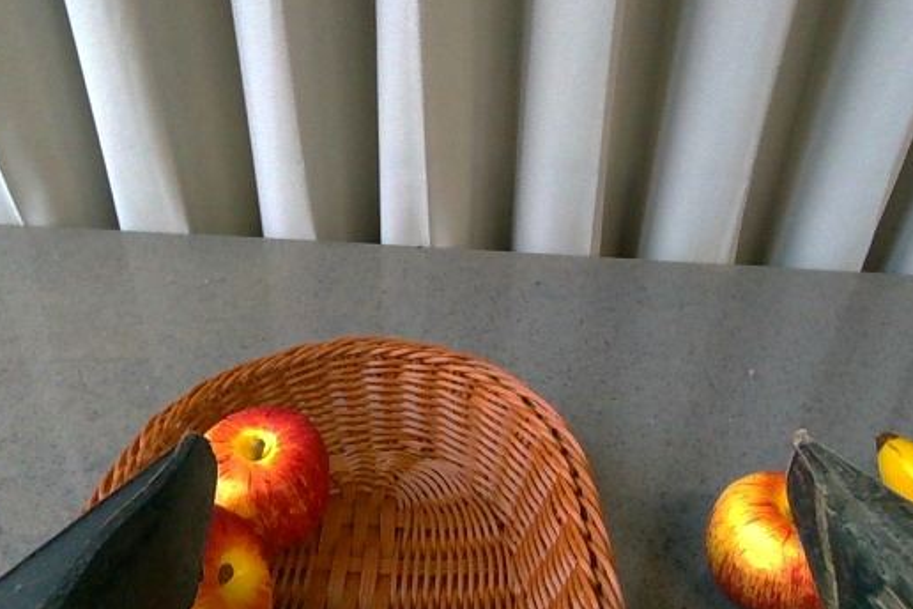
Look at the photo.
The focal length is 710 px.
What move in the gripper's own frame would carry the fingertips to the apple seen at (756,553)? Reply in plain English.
14.3 cm right, 19.2 cm down and 14.8 cm forward to get there.
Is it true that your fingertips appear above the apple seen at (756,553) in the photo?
Yes.
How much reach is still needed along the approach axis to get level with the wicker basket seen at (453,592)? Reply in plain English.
It's 15.1 cm.
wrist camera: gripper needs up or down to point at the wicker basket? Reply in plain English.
Go down.
